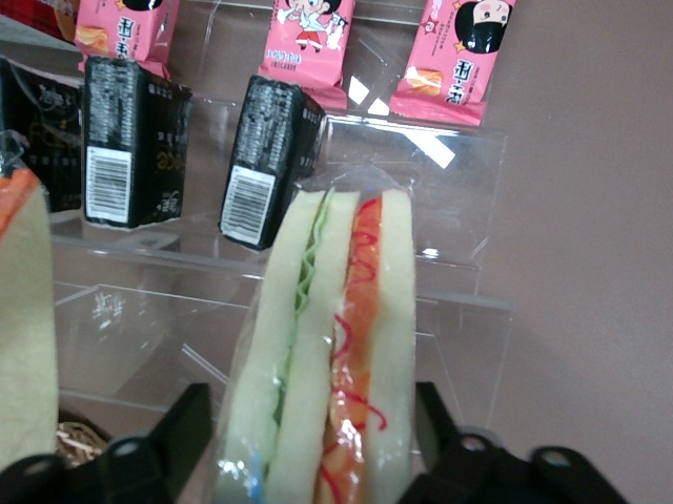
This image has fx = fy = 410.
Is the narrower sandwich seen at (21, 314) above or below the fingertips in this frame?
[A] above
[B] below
[A] above
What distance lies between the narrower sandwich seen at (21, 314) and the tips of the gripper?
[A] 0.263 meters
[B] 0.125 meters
[B] 0.125 meters
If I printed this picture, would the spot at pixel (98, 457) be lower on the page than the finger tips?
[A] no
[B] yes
[B] yes
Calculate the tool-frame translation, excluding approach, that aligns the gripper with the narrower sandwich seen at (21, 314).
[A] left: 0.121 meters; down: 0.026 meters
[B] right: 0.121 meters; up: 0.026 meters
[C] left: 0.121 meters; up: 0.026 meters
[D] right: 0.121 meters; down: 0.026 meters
[C] left: 0.121 meters; up: 0.026 meters
